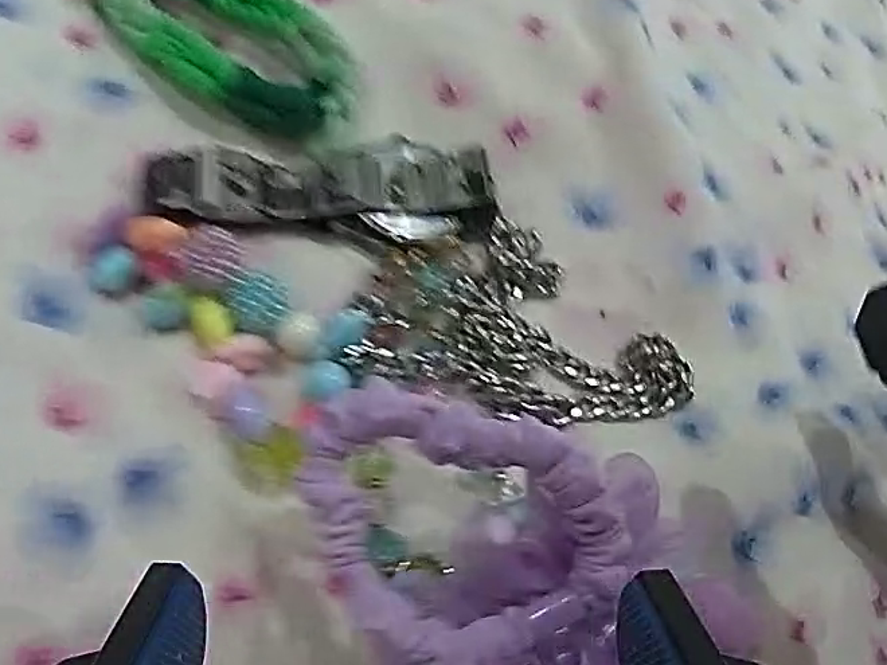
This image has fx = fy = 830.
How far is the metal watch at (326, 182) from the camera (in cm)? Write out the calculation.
Actual span ≈ 8.2 cm
Edges: (146, 165), (494, 198)
Apparent span = √((494 − 146)² + (198 − 165)²) = 350 px
Distance = focal length × actual span / apparent span = 830 × 8.2 / 350 = 19.4 cm
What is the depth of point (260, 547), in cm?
15.9
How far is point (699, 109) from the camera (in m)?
0.225
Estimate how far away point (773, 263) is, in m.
0.210
